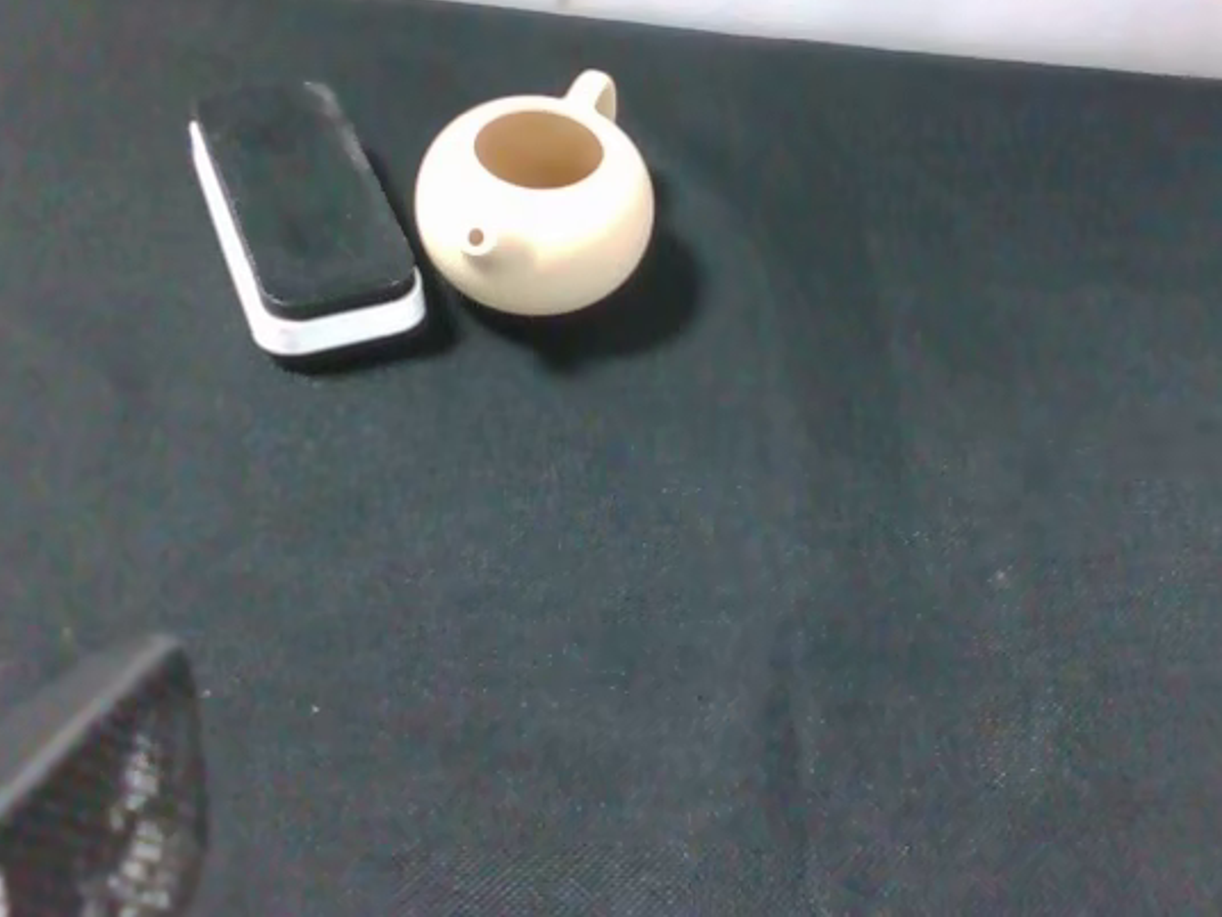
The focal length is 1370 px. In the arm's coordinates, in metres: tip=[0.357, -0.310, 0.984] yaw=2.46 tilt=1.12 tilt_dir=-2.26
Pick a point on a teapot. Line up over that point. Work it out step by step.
Teapot: at (536, 206)
Spot straight below the gripper: below the picture
Error right in the picture ~ -0.047 m
Error up in the picture ~ 0.296 m
Picture right, in the arm's axes = (cos(yaw), sin(yaw)) = (cos(2.46), sin(2.46)) = (-0.777, 0.630)
Picture up, in the arm's axes = (-sin(yaw), cos(yaw)) = (-0.630, -0.777)
Move = error right * picture right + error up * picture up = -0.047 * (-0.777, 0.630) + 0.296 * (-0.630, -0.777) = (-0.150, -0.260) m
New position = tip + move = (0.357, -0.310) + (-0.150, -0.260) = (0.207, -0.570) m
Distance to move = sqrt((-0.150)**2 + (-0.260)**2) = 0.300 m
Lined up before the move (within 0.02 m)? 0.300 >= 0.02, so no
